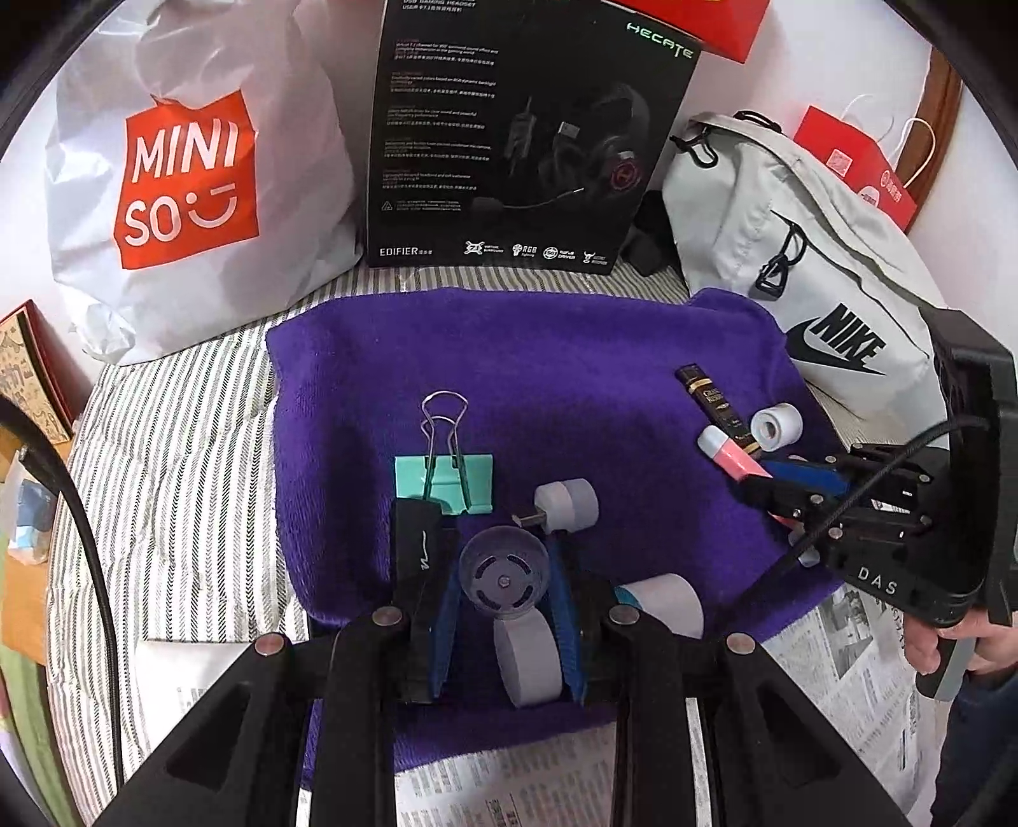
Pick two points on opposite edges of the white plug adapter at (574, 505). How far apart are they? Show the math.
Real size ≈ 2.6 cm
Edge pixels: (538, 510), (597, 502)
Size in the image = √((597 − 538)² + (510 − 502)²) = 60 px
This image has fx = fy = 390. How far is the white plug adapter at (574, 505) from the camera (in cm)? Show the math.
Depth = focal length × real size ÷ size in the image = 390 × 2.6 ÷ 60 = 16.9 cm
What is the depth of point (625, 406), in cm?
22.5
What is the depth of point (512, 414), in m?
0.205
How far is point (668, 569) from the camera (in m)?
0.171
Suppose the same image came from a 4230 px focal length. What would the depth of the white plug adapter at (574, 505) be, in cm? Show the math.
Depth = focal length × real size ÷ size in the image = 4230 × 2.6 ÷ 60 = 183.3 cm
